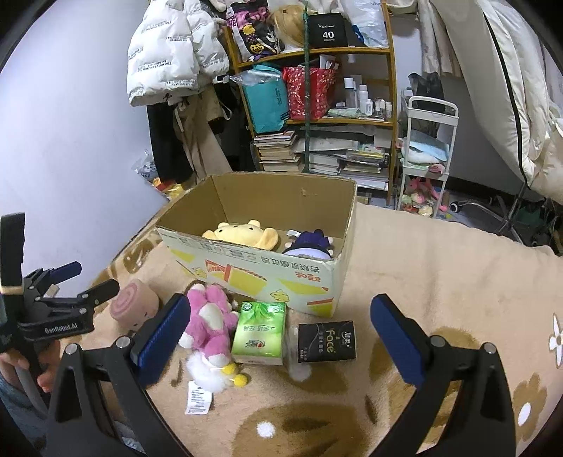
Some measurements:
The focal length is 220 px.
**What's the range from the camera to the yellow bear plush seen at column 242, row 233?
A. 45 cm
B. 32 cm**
B. 32 cm

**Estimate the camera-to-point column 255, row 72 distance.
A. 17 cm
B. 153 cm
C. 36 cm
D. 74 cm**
D. 74 cm

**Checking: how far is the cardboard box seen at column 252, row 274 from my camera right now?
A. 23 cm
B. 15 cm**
A. 23 cm

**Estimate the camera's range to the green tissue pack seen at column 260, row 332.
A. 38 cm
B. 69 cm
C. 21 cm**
C. 21 cm

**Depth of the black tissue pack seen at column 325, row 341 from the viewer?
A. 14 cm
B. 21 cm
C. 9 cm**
B. 21 cm

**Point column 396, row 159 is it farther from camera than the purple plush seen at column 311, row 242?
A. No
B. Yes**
B. Yes

